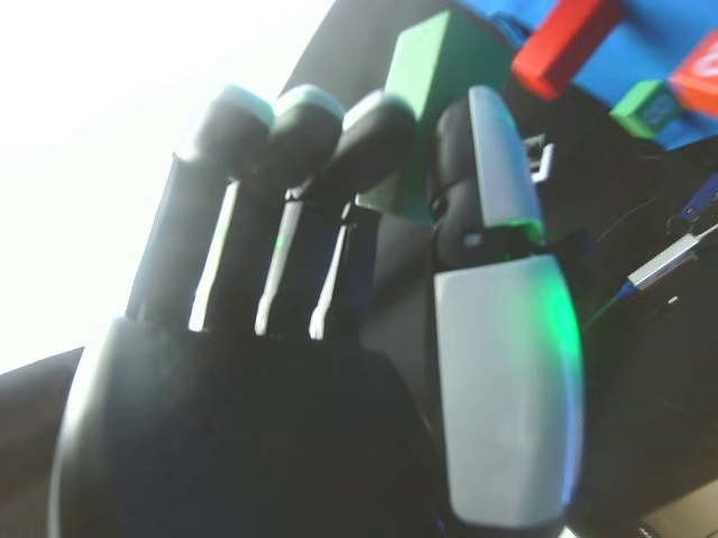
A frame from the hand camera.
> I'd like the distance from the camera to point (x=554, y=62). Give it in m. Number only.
0.238
